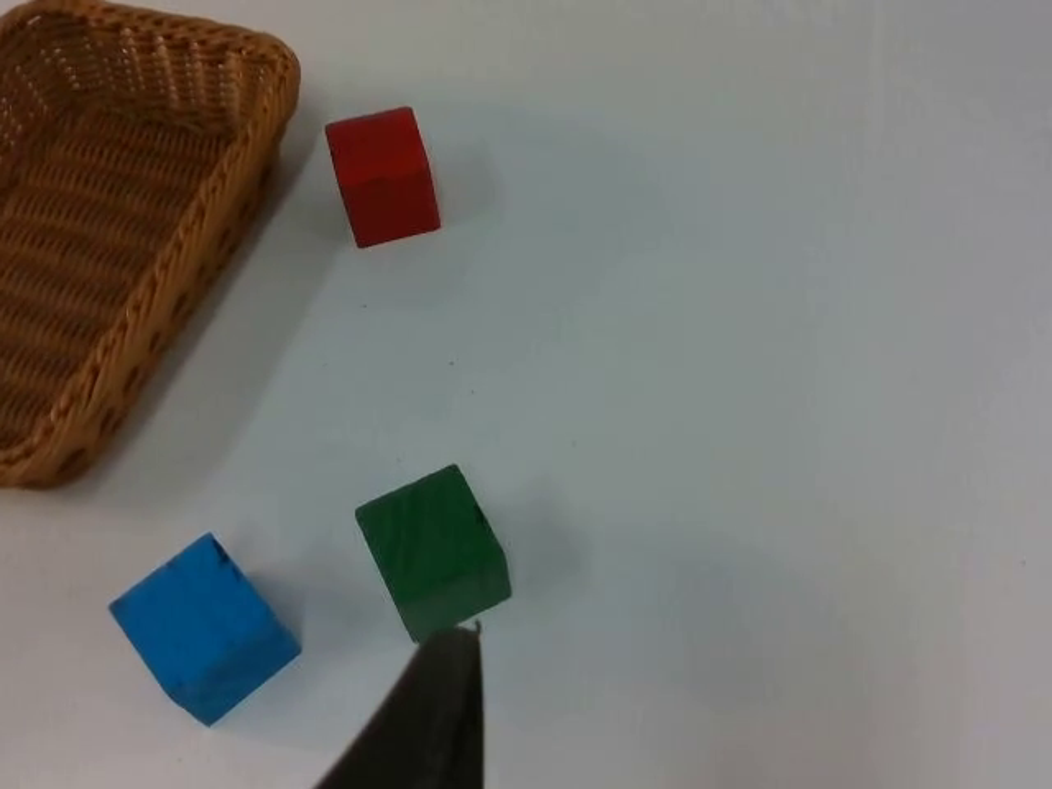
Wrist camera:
Q: Check this for me: is the green cube at (433, 551) narrower than 2.4 cm? True or false?
A: False.
Q: is the red cube at (380, 176) less than 8 cm across
True or false?
A: True.
Q: Judging by the image, which way, down or up, should the blue cube at (204, 625) go to reach the red cube at (380, 176)?
A: Up.
Q: right or left: where does the blue cube at (204, 625) have to go to get to the green cube at (433, 551)?
A: Right.
Q: Horizontally in the photo, is the path from the red cube at (380, 176) to the blue cube at (204, 625) to the right or to the left?
A: Left.
Q: If someone slid the red cube at (380, 176) over to the green cube at (433, 551), would it travel up or down in the frame?
A: Down.
